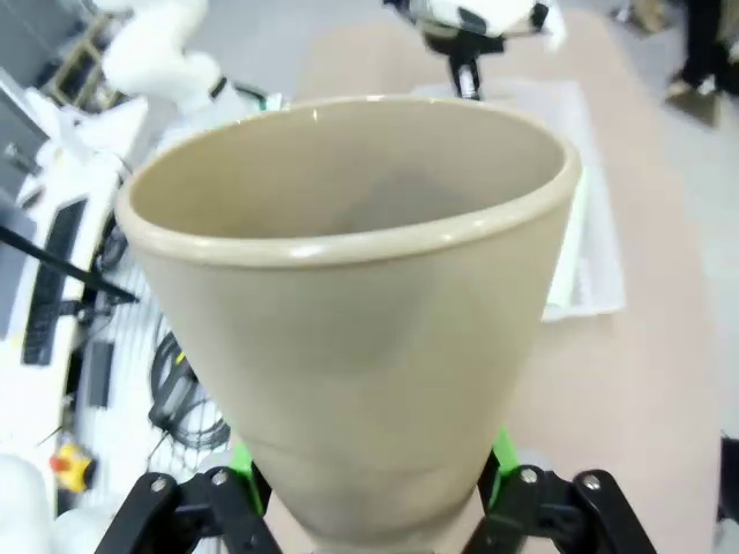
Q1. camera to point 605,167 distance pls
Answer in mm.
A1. Around 484 mm.

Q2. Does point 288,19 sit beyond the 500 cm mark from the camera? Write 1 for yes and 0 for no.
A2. 0

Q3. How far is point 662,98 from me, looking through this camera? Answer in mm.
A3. Around 1433 mm.

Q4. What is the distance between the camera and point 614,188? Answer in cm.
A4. Around 47.2 cm.

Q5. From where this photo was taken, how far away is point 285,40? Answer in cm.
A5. Around 208.9 cm.

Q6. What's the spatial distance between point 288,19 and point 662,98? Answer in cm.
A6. Around 216.3 cm.

